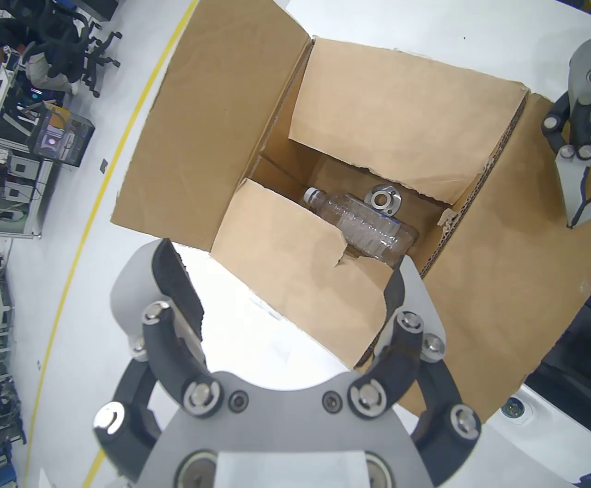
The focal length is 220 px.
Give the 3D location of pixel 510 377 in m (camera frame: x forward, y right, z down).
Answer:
(0.171, 0.191, 0.112)

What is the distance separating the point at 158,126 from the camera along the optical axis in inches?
9.37

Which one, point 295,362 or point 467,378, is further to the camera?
point 295,362

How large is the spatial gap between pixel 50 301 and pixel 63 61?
2.462m

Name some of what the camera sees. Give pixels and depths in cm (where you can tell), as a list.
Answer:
- round metal flange [380,199]: 36.7 cm
- clear plastic bottle [364,226]

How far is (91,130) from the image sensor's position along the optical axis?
6.639ft

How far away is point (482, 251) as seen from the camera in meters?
0.181

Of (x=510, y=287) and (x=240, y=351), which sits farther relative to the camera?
(x=240, y=351)

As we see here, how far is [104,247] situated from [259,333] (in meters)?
2.048

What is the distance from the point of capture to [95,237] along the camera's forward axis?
1.899 meters

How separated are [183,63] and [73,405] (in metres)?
3.253

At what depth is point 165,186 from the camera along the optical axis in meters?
0.265

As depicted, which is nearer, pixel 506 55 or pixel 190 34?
pixel 190 34

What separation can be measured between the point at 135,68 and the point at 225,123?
2.474 metres

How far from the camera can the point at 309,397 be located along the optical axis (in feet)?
0.203

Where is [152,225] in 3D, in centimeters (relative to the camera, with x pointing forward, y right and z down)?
(27.5, -17.1, -2.6)

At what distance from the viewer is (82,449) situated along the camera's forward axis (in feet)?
6.274

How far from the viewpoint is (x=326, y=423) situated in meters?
0.058
